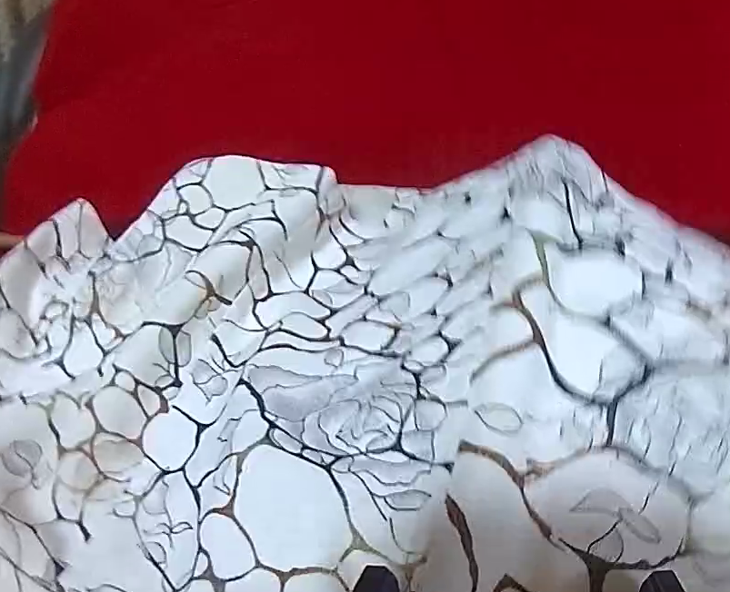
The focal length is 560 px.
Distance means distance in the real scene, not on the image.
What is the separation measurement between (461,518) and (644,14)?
426mm

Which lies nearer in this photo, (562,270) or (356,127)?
(562,270)

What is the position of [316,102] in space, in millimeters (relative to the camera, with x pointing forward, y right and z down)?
(490, -51, -177)

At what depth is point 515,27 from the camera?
1.377ft

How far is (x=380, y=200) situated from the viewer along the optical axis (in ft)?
1.06

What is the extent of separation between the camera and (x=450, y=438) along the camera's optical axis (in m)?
0.14

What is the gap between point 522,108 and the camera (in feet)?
1.35

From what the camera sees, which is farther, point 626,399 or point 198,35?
point 198,35

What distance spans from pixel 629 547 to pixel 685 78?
380mm

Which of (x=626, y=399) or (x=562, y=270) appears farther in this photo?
(x=562, y=270)

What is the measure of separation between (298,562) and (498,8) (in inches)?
17.80

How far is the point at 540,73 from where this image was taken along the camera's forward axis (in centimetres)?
40.7

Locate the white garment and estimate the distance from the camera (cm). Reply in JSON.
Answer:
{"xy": [341, 429], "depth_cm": 16.2}

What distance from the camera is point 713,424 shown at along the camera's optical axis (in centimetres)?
13.7

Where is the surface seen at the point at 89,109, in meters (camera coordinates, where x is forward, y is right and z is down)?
(0.648, -0.371, -0.260)

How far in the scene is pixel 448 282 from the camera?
20.6cm

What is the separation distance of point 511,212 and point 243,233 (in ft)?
0.40

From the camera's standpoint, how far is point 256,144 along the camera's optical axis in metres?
0.51
